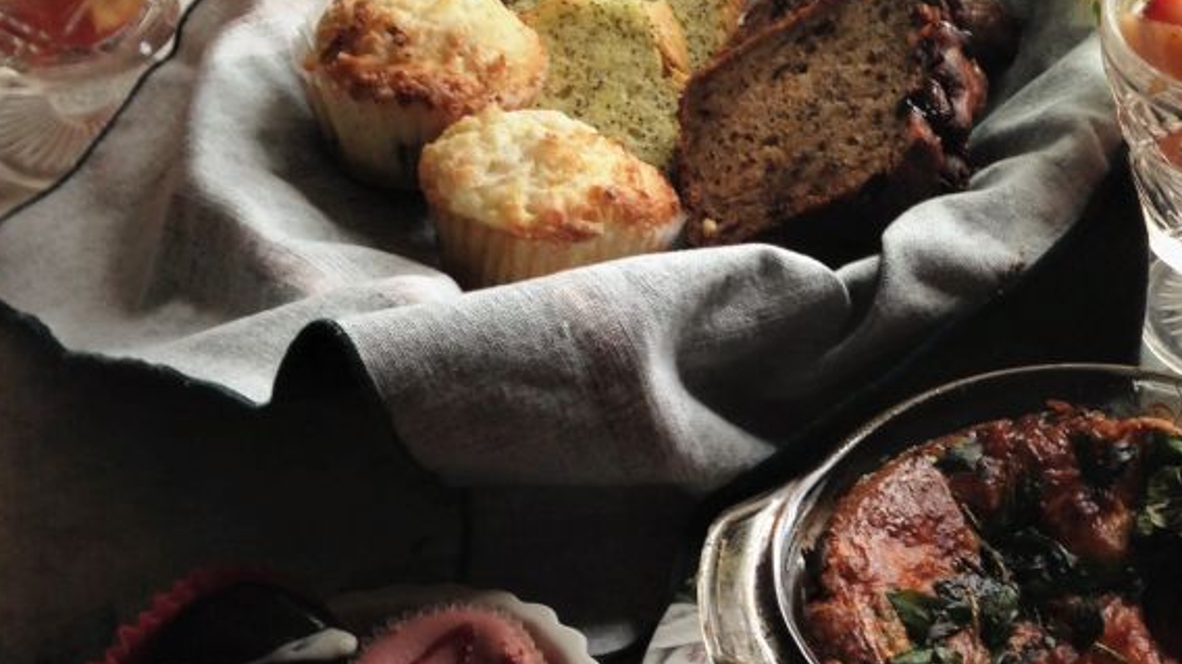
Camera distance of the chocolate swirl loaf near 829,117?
Approximately 0.866 meters.
